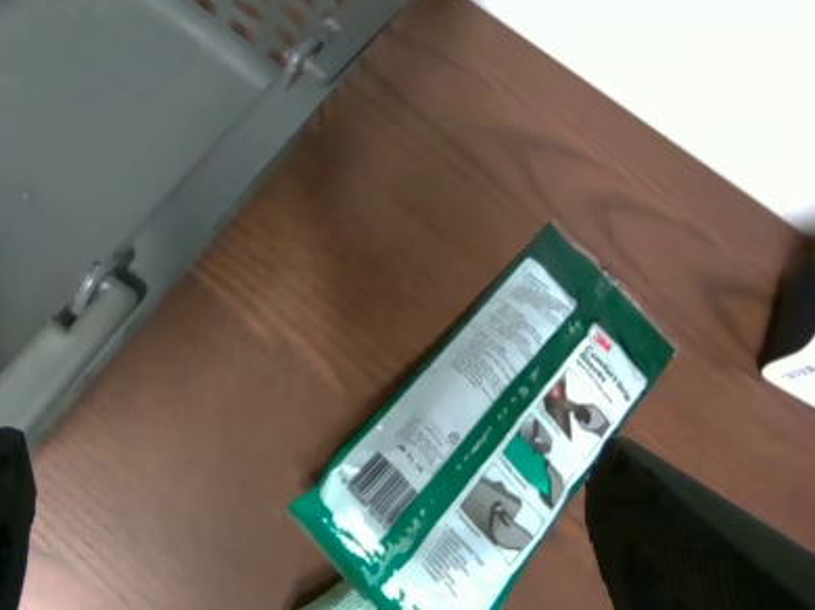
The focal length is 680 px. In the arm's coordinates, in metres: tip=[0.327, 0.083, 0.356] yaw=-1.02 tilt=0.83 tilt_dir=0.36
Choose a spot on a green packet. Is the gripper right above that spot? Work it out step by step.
Green packet: pixel (431, 506)
Going straight down, the gripper lands at: (193, 483)
Error right in the picture ≈ 0.146 m
Error up in the picture ≈ -0.011 m
Picture right, in the arm's axes = (cos(yaw), sin(yaw)) = (cos(-1.02), sin(-1.02)) = (0.523, -0.852)
Picture up, in the arm's axes = (-sin(yaw), cos(yaw)) = (0.852, 0.523)
Move = error right × picture right + error up × picture up = 0.146 × (0.523, -0.852) + (-0.011) × (0.852, 0.523) = (0.067, -0.130) m
Goal = tip + move = (0.327, 0.083) + (0.067, -0.130) = (0.394, -0.047) m
Distance to move = √(0.067² + (-0.130)²) = 0.146 m
Lined up (within 0.02 m)? 0.146 ≥ 0.02, so no
